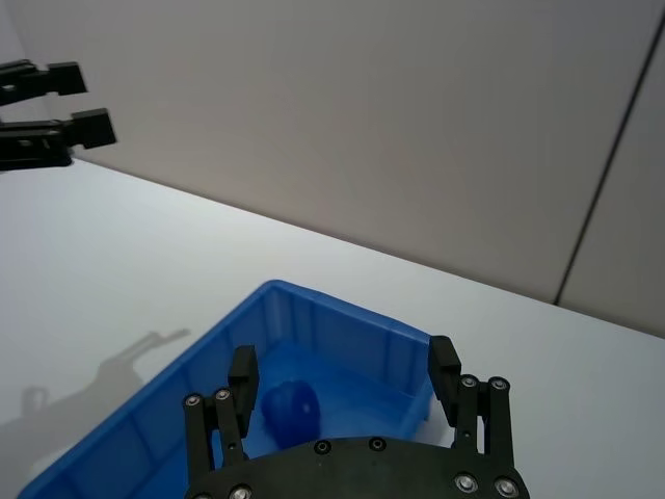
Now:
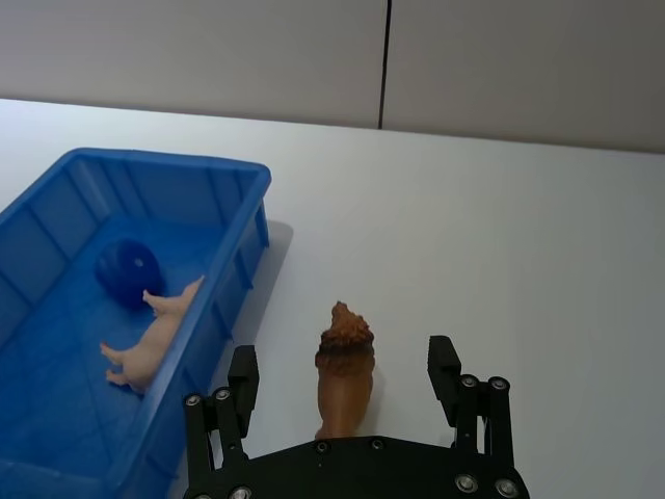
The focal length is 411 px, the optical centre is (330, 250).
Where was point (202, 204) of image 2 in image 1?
[370, 357]
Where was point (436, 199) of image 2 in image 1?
[628, 412]
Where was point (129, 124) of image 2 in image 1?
[309, 245]
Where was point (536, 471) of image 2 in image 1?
out of view
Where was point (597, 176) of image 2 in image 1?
out of view
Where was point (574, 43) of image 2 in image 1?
out of view
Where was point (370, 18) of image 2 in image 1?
[572, 202]
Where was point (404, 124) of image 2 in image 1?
[588, 305]
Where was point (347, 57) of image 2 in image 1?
[537, 231]
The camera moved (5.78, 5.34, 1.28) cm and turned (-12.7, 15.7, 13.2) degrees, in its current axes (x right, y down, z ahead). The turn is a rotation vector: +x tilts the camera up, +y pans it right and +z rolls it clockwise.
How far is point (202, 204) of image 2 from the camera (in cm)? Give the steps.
In image 1: (370, 357)
Lens distortion: small
With the camera's turn undone = (370, 357) rotated by (12.7, -15.7, -13.2) degrees = (270, 265)
Shift in x = 270 - 202 = 68 px
Pixels from centre = 270 - 330 = -60 px
Depth = (focal length · move right - pixels from centre · move ahead) / shift = (411 · 5.78 - (-60) · 1.28) / 68 = (2375.58 - (-76.8)) / 68 = 2452.38 / 68 = 36.1 cm
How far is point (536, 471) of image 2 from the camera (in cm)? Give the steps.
In image 1: out of view, so can't triangulate
Depth ≈ 23.6 cm
